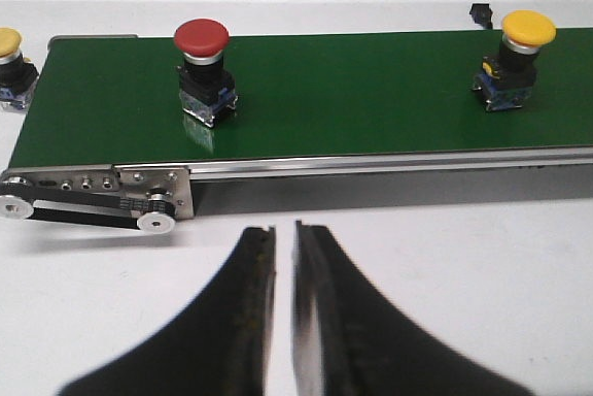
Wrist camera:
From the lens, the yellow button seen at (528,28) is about 15 inches away.
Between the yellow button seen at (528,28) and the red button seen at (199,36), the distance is 9 inches.
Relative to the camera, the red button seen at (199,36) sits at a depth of 14 inches.
